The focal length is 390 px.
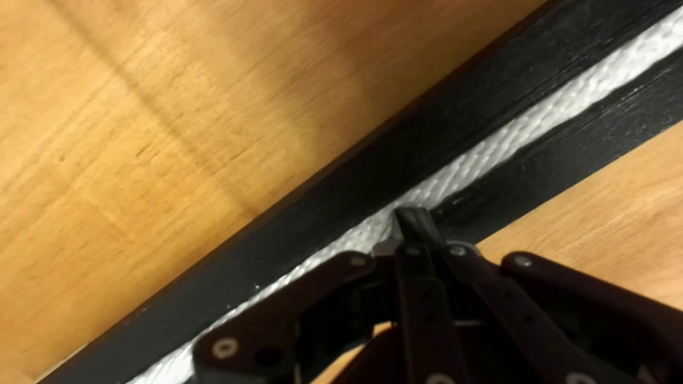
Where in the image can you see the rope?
[506, 141]

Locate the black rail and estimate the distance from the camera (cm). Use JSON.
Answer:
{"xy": [342, 197], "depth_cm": 16.8}

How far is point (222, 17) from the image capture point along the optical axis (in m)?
0.192

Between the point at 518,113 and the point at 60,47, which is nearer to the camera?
the point at 518,113

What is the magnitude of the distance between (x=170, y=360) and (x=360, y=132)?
0.515 feet

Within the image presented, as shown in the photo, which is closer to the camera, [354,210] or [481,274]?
[481,274]

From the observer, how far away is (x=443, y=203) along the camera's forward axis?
0.167 meters

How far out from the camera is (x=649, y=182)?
0.220m

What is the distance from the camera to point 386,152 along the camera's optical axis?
0.524 ft

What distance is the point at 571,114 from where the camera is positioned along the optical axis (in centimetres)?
15.2

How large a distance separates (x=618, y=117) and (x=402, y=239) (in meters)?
0.097

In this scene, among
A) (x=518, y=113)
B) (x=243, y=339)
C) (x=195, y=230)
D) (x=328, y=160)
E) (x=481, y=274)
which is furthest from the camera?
(x=195, y=230)

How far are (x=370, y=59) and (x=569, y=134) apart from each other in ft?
0.320

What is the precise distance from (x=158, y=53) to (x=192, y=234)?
0.345 ft

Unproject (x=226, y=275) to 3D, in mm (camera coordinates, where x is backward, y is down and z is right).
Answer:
(-184, 38, -55)

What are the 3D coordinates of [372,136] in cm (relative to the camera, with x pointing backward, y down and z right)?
(-16.3, -2.4, 1.2)

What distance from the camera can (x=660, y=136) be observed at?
20.9 cm

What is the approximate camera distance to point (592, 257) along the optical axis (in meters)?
0.240

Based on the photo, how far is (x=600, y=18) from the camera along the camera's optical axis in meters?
0.139
